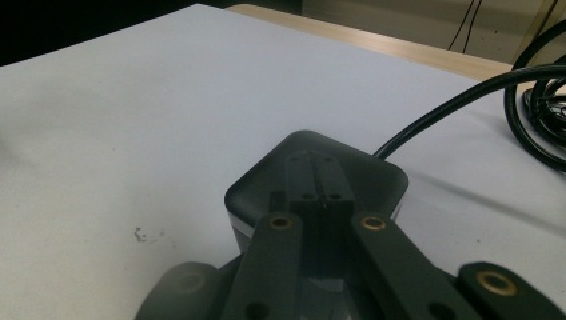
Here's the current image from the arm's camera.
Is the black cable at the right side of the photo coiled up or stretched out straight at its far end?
It is coiled up in loops at its far end.
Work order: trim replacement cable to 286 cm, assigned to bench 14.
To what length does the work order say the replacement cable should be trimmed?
The replacement cable should be trimmed to 286 cm.
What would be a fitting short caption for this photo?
Gripper reaching over a dark object on a table
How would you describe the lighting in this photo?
The lighting is rather dim, with dull, muted colours.
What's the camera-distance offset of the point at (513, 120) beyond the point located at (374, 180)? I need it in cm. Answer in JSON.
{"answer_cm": 9.0}
